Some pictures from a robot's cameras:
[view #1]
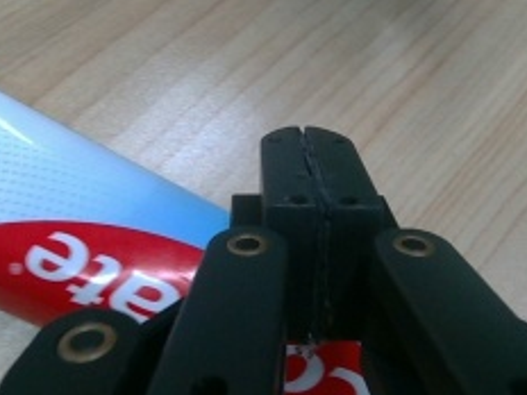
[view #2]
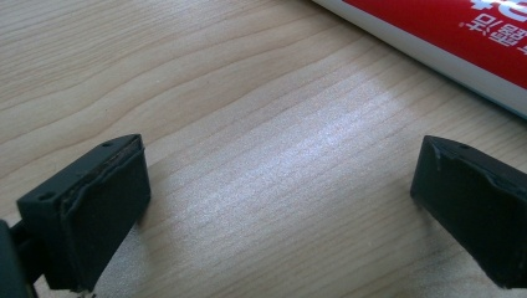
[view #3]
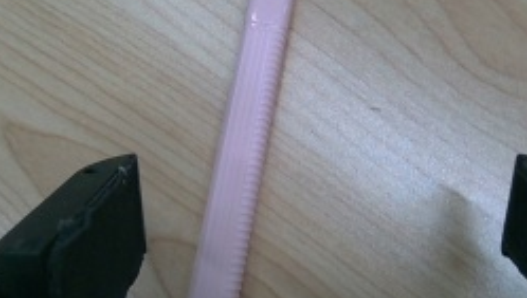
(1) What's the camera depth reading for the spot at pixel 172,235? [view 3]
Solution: 12.6 cm
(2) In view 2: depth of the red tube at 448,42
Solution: 10.3 cm
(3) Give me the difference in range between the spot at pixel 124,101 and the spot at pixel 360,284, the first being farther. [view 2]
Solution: 2.3 cm
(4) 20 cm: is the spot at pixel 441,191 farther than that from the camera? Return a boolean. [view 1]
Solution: False
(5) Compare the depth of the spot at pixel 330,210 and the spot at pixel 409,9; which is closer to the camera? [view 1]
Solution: The spot at pixel 330,210
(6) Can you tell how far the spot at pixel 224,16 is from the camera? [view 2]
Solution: 13.0 cm
